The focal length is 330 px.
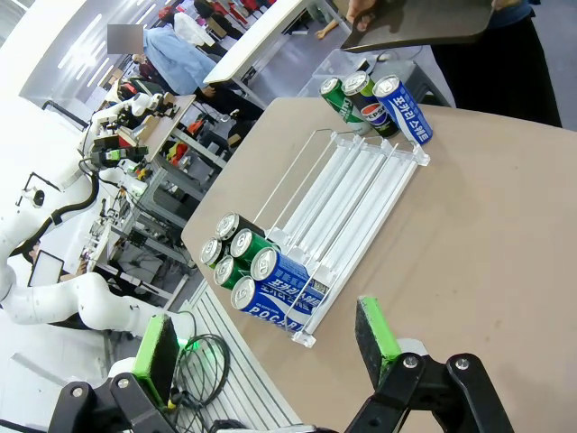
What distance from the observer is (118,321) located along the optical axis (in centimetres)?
82.9

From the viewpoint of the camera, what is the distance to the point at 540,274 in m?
0.319

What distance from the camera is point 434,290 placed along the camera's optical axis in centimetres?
42.0

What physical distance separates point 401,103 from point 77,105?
5547 millimetres

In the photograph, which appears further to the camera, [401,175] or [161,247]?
[161,247]

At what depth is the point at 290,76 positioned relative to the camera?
3.395 m

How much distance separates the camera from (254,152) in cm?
99.8

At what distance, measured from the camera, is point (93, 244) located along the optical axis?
7.582 feet

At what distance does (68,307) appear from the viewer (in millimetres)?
768

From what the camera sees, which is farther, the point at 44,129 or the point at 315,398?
the point at 44,129

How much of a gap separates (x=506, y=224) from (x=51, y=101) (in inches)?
196.55

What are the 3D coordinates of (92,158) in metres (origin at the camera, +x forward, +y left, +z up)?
(0.741, 0.518, 0.173)

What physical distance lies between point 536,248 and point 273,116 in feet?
2.888

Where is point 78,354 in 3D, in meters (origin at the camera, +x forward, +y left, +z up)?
(2.649, 2.138, -1.326)

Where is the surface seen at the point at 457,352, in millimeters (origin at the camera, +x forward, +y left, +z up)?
(354, -212, -162)

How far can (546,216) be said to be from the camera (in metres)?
0.342

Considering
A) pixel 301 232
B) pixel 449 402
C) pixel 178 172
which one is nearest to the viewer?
pixel 449 402

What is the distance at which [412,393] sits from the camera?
0.078 metres

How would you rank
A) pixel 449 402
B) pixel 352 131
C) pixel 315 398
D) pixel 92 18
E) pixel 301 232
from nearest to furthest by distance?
pixel 449 402, pixel 315 398, pixel 301 232, pixel 352 131, pixel 92 18

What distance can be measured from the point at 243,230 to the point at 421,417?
396 millimetres

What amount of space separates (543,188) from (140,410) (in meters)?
0.501

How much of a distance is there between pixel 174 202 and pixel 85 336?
71.37 inches

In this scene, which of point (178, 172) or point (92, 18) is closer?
point (178, 172)
